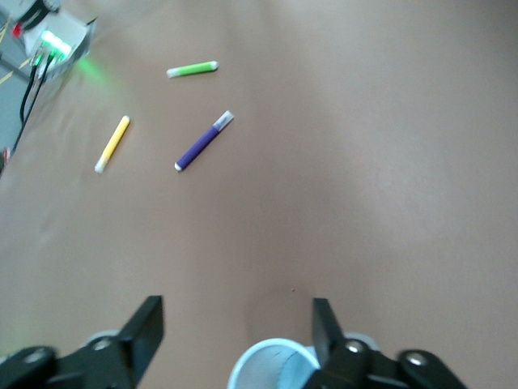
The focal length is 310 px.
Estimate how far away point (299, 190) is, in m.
0.418
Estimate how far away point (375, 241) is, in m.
0.346
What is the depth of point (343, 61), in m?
0.473
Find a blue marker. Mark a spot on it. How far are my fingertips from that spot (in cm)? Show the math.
Where the fingertips would meet: at (240, 309), depth ≈ 16.4 cm
Blue marker: at (227, 117), depth ≈ 53.3 cm
Ahead = object depth - fingertip depth = 53.3 - 16.4 = 36.9 cm
Right of the fingertips ≈ -4.6 cm
Down from the fingertips ≈ -19.3 cm
Straight-line distance = √(ahead² + right² + down²) = √(36.9² + (-4.6)² + (-19.3)²) = 41.9 cm
